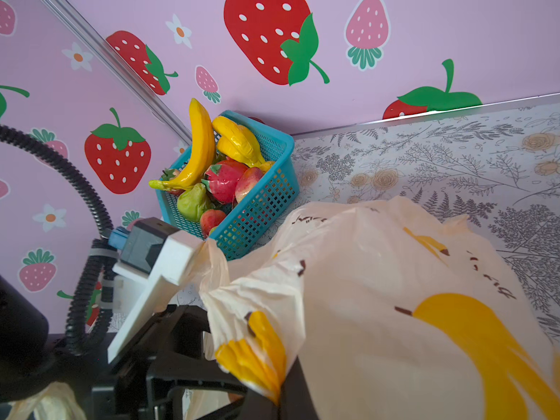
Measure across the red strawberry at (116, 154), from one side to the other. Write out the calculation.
Actual size ≈ 16.2 cm
Opposite edges: (97, 174), (138, 132)
Size in the image = √((138 − 97)² + (174 − 132)²) = 59 px
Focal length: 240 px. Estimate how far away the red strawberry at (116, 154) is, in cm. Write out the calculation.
Distance = focal length × actual size / size in the image = 240 × 16.2 / 59 = 65.9 cm
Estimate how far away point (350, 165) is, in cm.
43.7
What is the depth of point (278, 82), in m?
0.517
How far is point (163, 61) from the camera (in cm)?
62.5
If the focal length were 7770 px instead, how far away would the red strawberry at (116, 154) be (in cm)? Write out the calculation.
Distance = focal length × actual size / size in the image = 7770 × 16.2 / 59 = 2133.5 cm
